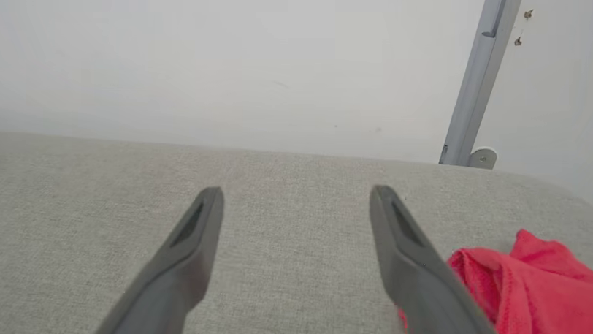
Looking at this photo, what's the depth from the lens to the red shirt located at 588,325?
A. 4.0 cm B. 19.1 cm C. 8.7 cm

B

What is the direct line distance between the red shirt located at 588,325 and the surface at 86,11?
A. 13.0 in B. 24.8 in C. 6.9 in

B

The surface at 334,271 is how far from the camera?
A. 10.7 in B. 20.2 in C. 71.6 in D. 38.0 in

A

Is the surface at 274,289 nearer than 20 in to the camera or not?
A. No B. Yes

B

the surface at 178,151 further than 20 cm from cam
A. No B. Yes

B

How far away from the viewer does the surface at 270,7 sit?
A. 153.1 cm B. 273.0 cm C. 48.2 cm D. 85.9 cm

C

